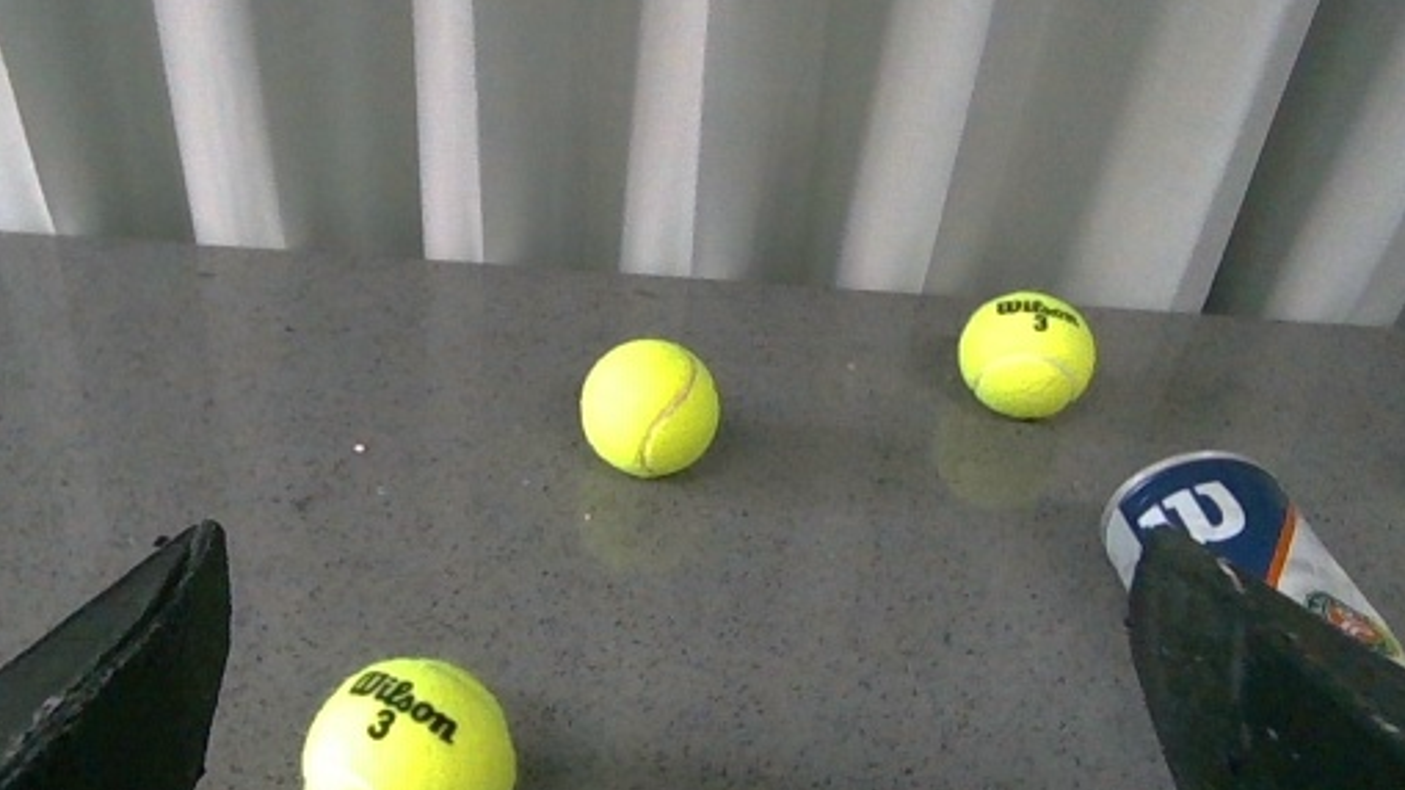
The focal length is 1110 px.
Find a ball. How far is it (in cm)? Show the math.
Location: (407, 772)
Edges: (302, 770), (517, 770)
Size in the image = 517 - 302 = 215 px
Physical size: about 6.7 cm
Depth = focal length * physical size / size in the image = 1110 * 6.7 / 215 = 34.6 cm
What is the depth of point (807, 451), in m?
0.57
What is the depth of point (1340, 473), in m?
0.57
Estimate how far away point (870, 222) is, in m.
0.71
